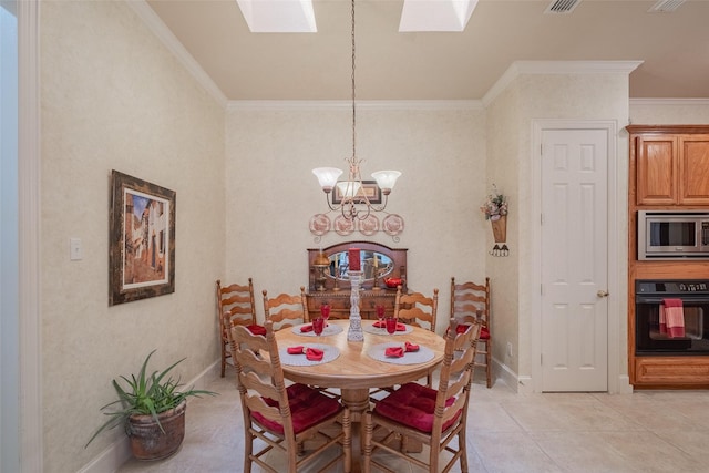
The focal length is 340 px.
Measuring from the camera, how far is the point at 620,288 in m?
3.10

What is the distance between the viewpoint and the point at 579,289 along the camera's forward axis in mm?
3119

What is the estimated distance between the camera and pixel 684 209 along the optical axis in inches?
121

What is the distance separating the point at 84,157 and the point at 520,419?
11.2 feet

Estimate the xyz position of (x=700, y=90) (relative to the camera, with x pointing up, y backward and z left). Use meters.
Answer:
(1.58, -3.69, -3.74)

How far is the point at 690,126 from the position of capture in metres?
3.07

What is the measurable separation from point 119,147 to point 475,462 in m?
2.98

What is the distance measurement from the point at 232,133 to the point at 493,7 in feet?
9.43

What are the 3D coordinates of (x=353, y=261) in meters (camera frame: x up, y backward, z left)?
(-0.17, -2.30, 0.00)

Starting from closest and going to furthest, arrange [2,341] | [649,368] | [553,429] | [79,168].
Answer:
[2,341] → [79,168] → [553,429] → [649,368]

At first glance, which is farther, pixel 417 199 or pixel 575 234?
pixel 417 199

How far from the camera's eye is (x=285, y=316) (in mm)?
2932

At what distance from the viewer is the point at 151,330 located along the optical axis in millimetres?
2453

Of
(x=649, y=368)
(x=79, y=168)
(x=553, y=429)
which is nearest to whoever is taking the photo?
(x=79, y=168)

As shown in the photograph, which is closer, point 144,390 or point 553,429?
point 144,390

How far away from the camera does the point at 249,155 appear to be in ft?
13.0

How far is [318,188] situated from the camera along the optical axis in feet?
12.9

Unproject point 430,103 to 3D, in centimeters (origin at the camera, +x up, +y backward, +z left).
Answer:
(152, -392, -87)

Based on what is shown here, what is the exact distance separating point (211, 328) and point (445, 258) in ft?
8.67

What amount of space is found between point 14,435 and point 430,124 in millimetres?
4050

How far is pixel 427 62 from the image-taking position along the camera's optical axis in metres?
3.07

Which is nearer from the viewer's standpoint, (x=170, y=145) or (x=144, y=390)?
(x=144, y=390)

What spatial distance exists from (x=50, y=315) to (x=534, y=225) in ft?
11.4
